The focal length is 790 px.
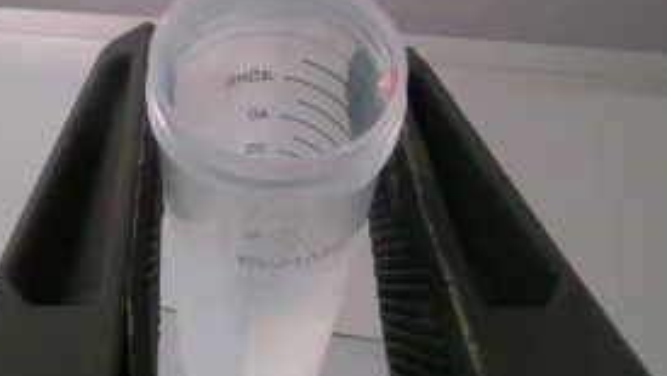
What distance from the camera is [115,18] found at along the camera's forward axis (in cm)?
86.3

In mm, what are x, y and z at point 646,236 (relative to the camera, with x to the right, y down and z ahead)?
(327, 47, 929)

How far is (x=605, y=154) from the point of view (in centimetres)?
86.7

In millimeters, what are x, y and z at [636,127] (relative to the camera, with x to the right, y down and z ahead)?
(295, -64, 845)

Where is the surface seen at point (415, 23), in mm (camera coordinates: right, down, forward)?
(107, -221, 1067)

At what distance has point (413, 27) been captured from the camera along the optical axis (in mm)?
1069

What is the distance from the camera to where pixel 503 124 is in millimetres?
858

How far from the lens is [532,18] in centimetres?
105.2

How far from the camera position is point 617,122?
84.3cm

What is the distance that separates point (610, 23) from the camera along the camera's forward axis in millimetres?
1051

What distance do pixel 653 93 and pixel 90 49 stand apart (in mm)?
579

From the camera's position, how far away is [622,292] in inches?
38.63

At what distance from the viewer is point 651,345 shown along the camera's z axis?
3.371 feet
